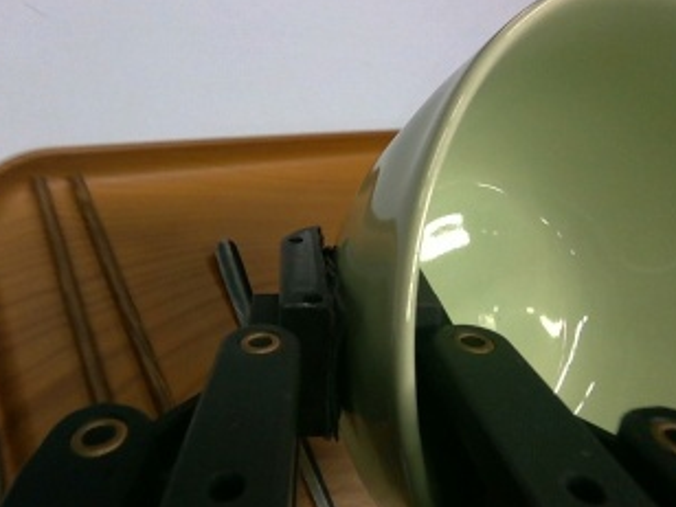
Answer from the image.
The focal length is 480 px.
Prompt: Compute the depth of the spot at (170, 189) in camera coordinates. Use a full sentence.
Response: Looking through the camera, the spot at (170, 189) is about 0.187m away.

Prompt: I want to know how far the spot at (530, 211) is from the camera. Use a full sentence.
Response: The distance between the camera and the spot at (530, 211) comes out to 0.168m.

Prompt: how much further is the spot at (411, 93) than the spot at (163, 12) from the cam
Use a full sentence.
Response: Along the optical axis, the spot at (411, 93) is offset behind the spot at (163, 12) by 0.083m.

